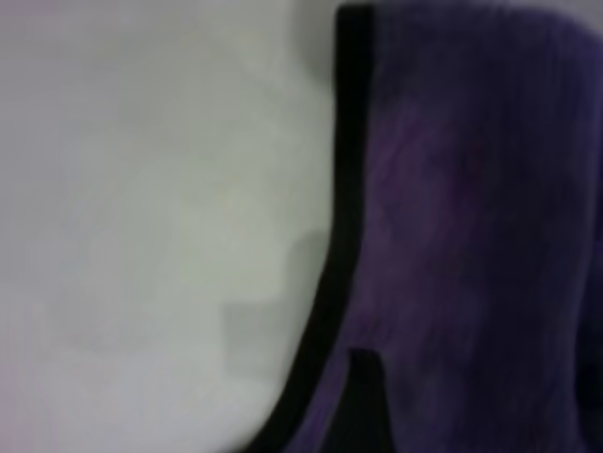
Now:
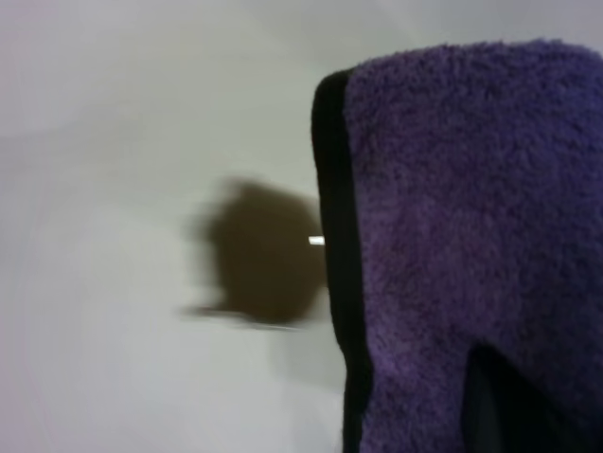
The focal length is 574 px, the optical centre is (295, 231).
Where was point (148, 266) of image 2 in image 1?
out of view
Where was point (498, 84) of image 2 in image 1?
moved
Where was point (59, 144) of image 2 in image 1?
out of view
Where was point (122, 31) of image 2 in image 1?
out of view
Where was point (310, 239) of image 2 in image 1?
out of view
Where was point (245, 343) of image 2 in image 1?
out of view
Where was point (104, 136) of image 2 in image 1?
out of view
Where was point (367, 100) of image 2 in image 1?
moved
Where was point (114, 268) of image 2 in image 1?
out of view
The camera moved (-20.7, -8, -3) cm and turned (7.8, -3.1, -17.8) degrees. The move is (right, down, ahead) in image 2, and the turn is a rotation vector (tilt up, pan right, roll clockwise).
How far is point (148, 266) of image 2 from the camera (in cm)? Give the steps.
Same point in image 1: out of view, so can't triangulate
Depth ≈ 20.4 cm
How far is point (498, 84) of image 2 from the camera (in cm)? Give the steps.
Same point in image 1: it moved, so can't triangulate
Depth ≈ 10.1 cm
